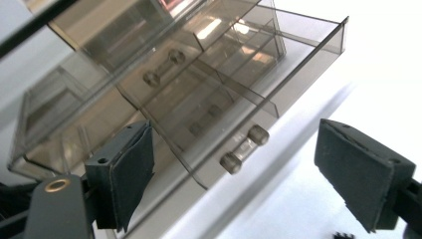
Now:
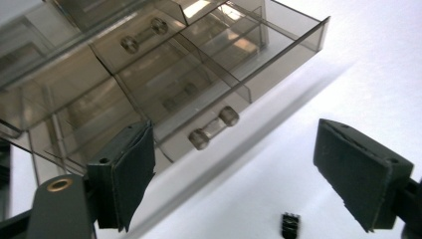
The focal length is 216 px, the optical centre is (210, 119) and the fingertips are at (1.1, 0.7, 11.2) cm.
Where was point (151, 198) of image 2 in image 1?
[191, 226]
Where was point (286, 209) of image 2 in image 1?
[337, 228]
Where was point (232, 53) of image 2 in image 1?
[250, 68]
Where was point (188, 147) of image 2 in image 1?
[221, 172]
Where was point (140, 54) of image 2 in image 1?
[162, 85]
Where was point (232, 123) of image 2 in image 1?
[263, 142]
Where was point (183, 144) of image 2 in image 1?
[215, 170]
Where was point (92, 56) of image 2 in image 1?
[118, 94]
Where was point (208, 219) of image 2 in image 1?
out of view
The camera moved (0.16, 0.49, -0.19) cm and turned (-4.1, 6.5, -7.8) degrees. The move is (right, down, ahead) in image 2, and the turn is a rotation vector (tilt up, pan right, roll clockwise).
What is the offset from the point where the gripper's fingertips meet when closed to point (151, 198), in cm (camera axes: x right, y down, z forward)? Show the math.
Match in image 1: (191, 226)
Lens distortion: small
Corrected for the turn = (191, 226) rotated by (4.1, -6.5, 7.8) degrees = (154, 204)
Parallax in y = 204 - 198 = 6 px, too small to triangulate
Estimated depth ~ 17.4 cm
Right of the camera = (x - centre x) * depth / focal length = (151 - 210) * 17.4 / 216 = -4.8 cm
Down from the camera = (y - centre y) * depth / focal length = (198 - 119) * 17.4 / 216 = 6.4 cm
Offset = (right, down, depth) - fingertips = (-4.8, 6.4, 17.4) - (1.1, 0.7, 11.2) = (-5.9, 5.7, 6.2) cm
Would the fingertips close on that exact spot? no
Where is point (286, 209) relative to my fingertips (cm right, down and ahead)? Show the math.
Match in image 1: (337, 228)
Lens distortion: small
Corrected for the turn = (337, 228) rotated by (4.1, -6.5, 7.8) degrees = (289, 217)
Parallax in y = 217 - 209 = 8 px, too small to triangulate
Estimated depth ~ 14.5 cm
Right of the camera = (x - centre x) * depth / focal length = (286 - 210) * 14.5 / 216 = 5.1 cm
Down from the camera = (y - centre y) * depth / focal length = (209 - 119) * 14.5 / 216 = 6.0 cm
Offset = (right, down, depth) - fingertips = (5.1, 6.0, 14.5) - (1.1, 0.7, 11.2) = (4.0, 5.3, 3.3) cm
Would the fingertips close on that exact spot? no
